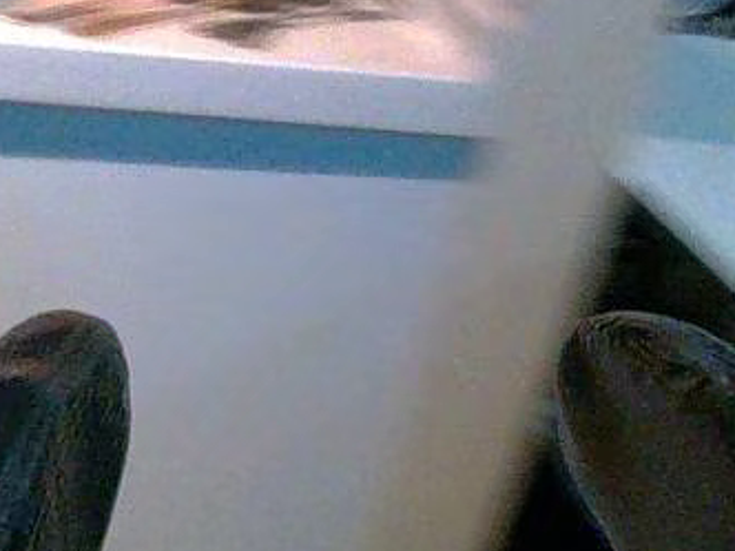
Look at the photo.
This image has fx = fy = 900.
distance to point (136,12) minus distance to point (38,430):
48.8cm
estimated depth of point (151,67):
49.5cm
point (543,21) camera distance:
52.1cm
point (620,344) depth:
9.5cm
point (576,399) camera depth:
10.5cm
3D dist point (543,21) to point (576,399):
45.1cm
